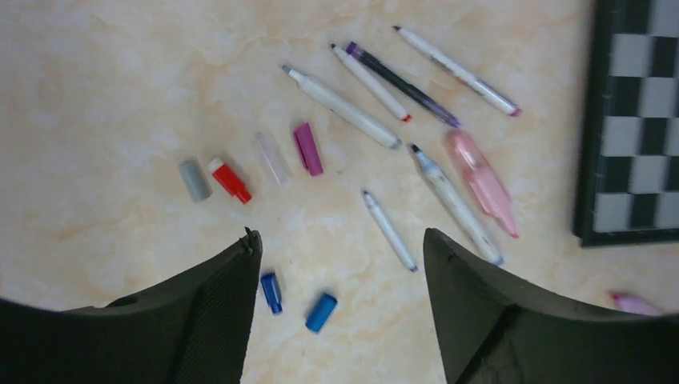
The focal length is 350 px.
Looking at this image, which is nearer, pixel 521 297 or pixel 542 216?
pixel 521 297

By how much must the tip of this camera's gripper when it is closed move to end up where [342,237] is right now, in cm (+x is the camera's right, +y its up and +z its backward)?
(-0.2, -2.0, -14.9)

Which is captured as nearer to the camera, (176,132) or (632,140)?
(176,132)

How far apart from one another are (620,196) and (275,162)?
1.053 feet

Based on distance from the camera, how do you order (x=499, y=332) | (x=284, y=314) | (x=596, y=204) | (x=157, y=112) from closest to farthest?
(x=499, y=332) < (x=157, y=112) < (x=284, y=314) < (x=596, y=204)

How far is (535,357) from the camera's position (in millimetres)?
62

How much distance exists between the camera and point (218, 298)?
0.313 feet

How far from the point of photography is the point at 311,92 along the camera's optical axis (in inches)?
10.66

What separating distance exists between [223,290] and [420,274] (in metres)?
0.247

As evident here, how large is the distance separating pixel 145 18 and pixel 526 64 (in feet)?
1.027

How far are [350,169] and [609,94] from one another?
0.242m

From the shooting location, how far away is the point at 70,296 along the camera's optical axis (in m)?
0.264

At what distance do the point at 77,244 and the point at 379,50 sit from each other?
0.916 feet

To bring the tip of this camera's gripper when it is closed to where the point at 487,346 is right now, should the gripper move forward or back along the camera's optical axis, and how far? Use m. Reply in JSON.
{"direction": "back", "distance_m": 0.066}

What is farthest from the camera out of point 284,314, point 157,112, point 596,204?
point 596,204

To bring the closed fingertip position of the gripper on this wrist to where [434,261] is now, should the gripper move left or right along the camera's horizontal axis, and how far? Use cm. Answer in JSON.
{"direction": "right", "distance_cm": 3.3}

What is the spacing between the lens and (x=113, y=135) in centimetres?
25.4

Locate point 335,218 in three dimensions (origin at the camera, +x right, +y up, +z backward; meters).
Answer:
(-0.009, -0.022, -0.295)

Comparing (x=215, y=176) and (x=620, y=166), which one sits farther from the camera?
(x=620, y=166)

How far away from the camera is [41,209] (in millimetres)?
251

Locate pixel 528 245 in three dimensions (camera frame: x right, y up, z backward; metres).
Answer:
(0.178, -0.052, -0.336)

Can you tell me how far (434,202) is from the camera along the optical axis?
31.0cm

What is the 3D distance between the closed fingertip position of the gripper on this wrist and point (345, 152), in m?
0.149

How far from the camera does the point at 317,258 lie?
0.297m

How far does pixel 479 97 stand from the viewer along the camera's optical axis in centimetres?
30.4

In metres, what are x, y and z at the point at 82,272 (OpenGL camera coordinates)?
(-0.202, -0.062, -0.263)

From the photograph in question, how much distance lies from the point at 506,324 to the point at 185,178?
246mm
